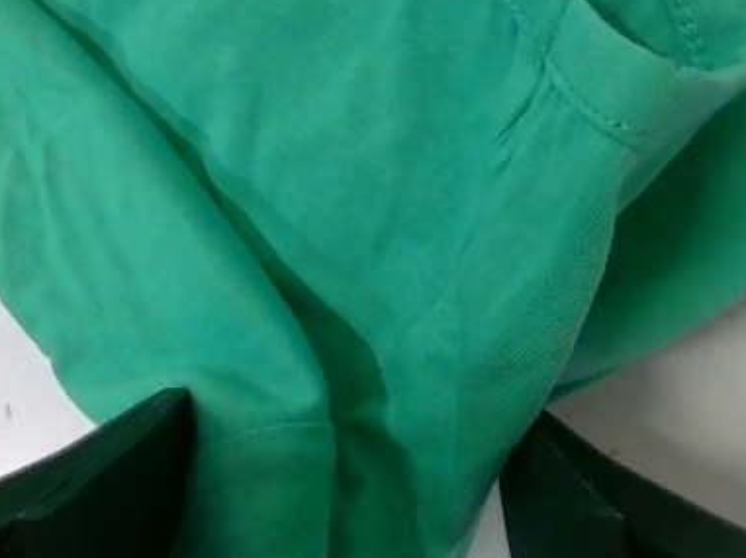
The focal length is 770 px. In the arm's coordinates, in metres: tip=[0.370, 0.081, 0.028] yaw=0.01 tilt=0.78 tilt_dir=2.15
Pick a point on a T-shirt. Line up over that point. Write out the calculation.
T-shirt: at (312, 139)
Where the gripper would land: (341, 410)
Gap right in the picture ≈ -0.010 m
Gap up in the picture ≈ 0.050 m
Picture right, in the arm's axes = (cos(yaw), sin(yaw)) = (cos(0.01), sin(0.01)) = (1.000, 0.010)
Picture up, in the arm's axes = (-sin(yaw), cos(yaw)) = (-0.010, 1.000)
Move = gap right × picture right + gap up × picture up = -0.010 × (1.000, 0.010) + 0.050 × (-0.010, 1.000) = (-0.011, 0.050) m
Target = tip + move = (0.370, 0.081) + (-0.011, 0.050) = (0.359, 0.131) m
Length of the move = √((-0.011)² + 0.050²) = 0.051 m
Already lined up (within 0.02 m)? 0.051 ≥ 0.02, so no
